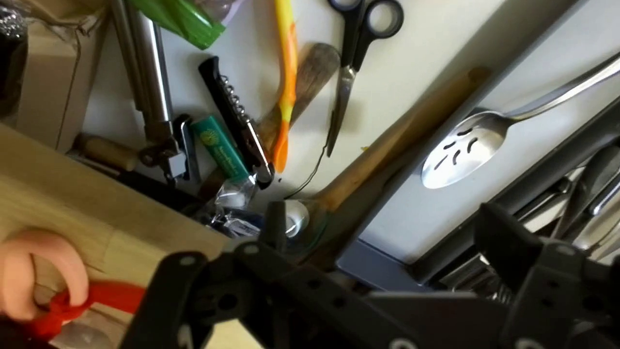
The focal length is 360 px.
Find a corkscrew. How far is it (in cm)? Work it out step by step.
Location: (240, 124)
Opposite edges: (207, 59), (269, 185)
Apparent span = √((269 − 207)² + (185 − 59)²) = 140 px
Physical span ≈ 12.5 cm
Distance = focal length × physical span ÷ apparent span = 360 × 12.5 ÷ 140 = 32.1 cm
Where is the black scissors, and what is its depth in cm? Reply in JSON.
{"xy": [362, 34], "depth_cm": 26.5}
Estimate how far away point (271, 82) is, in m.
0.298
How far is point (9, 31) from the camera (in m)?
0.258
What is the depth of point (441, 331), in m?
0.083
